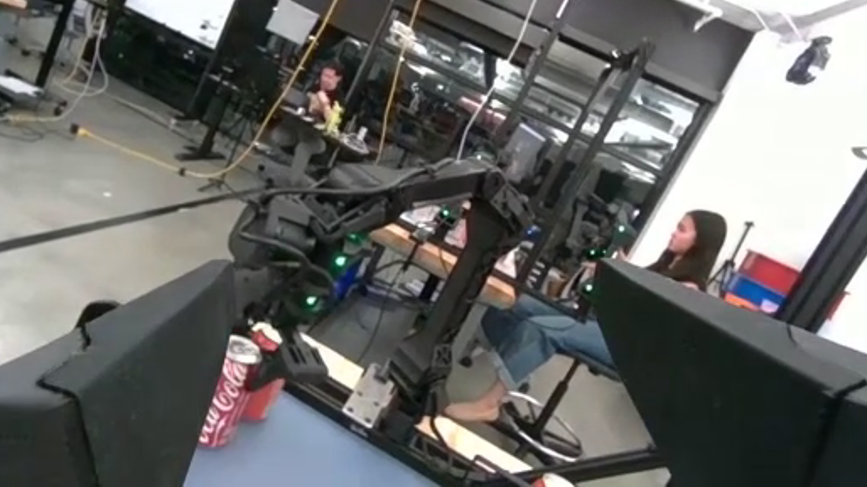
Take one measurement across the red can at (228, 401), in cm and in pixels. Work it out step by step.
Actual span ~ 13.8 cm
Opposite edges: (214, 447), (248, 339)
Span in the image = sqrt((248 - 214)**2 + (447 - 339)**2) = 113 px
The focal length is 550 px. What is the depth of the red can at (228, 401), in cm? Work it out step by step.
Distance from the camera = focal length * actual span / span in the image = 550 * 13.8 / 113 = 67.2 cm
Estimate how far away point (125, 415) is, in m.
0.068
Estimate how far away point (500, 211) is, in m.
0.715
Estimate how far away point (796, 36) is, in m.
4.059
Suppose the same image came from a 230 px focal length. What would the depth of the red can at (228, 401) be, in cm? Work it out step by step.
Distance from the camera = focal length * actual span / span in the image = 230 * 13.8 / 113 = 28.1 cm
